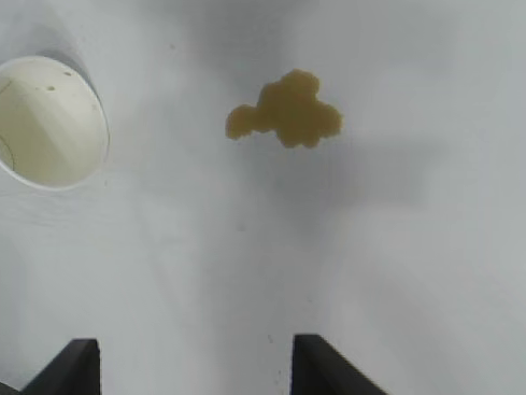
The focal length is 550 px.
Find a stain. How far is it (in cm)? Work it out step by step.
Position in the image: (286, 109)
Opposite edges: (263, 87), (296, 147)
Apparent span = √((296 − 263)² + (147 − 87)²) = 68 px
True span ≈ 3.7 cm
Distance = focal length × true span / apparent span = 550 × 3.7 / 68 = 29.9 cm
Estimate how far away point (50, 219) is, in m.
0.40
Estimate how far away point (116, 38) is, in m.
0.35
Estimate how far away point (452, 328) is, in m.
0.27
